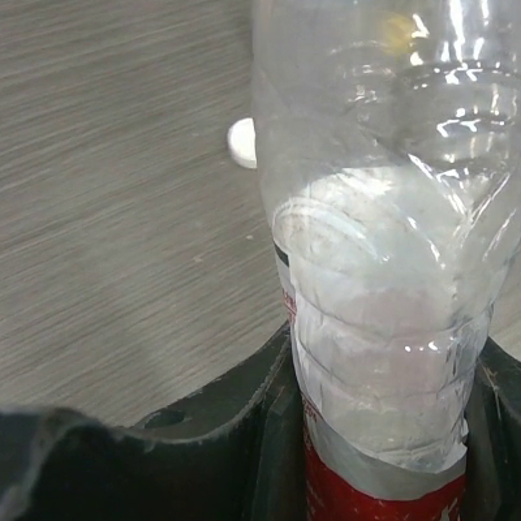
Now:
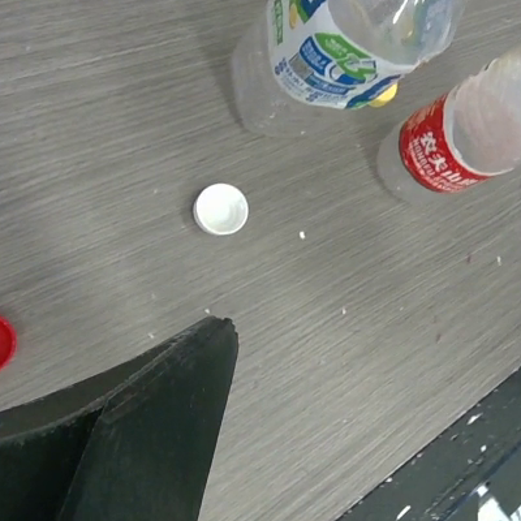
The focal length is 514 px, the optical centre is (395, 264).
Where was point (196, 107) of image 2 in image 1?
[225, 64]
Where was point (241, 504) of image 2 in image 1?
hidden
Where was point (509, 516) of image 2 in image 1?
out of view
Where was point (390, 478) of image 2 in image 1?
hidden
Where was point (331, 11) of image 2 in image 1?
out of view
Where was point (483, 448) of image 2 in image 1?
out of view
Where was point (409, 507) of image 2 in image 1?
hidden
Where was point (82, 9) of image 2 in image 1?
[127, 0]
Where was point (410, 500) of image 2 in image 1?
hidden
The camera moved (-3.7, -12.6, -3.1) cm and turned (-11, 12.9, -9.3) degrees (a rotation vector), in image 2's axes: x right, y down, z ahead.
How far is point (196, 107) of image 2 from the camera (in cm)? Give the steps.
Match in image 1: (225, 64)
Lens distortion: small
Without the rotation = (225, 64) rotated by (11, -12.9, 9.3) degrees = (108, -134)
Parallax in y = -134 - 107 = -241 px
Pixels from centre = -134 - 264 = -398 px
Depth = (focal length × move down - pixels from centre × move ahead) / parallax = (514 × (-12.6) - (-398) × (-3.1)) / (-241) = (-6476.4 - 1233.8) / (-241) = -7710.2 / (-241) = 32.0 cm
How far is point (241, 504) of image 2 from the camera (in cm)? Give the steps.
Match in image 1: hidden, so can't triangulate
Depth by eye ≈ 32.2 cm
